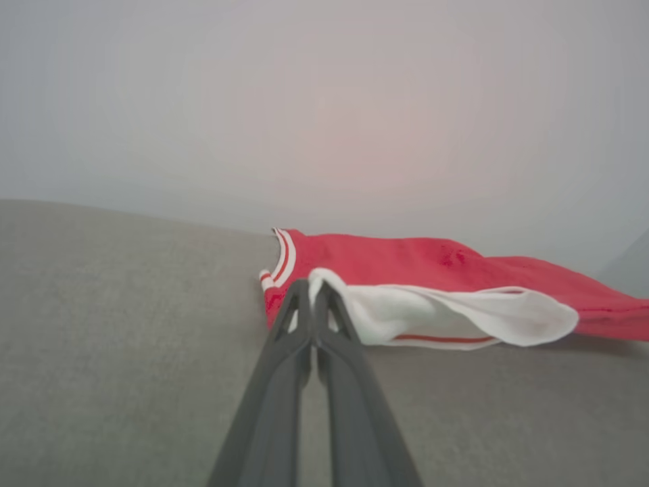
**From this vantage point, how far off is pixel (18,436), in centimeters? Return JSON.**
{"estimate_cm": 16.1}

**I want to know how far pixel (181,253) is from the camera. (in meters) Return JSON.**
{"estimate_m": 0.287}

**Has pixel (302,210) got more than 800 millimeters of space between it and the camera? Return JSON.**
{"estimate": false}

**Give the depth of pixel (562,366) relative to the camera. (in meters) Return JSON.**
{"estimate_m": 0.290}

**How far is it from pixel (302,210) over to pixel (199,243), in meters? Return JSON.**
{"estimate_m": 0.214}

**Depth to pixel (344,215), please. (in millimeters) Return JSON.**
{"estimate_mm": 505}

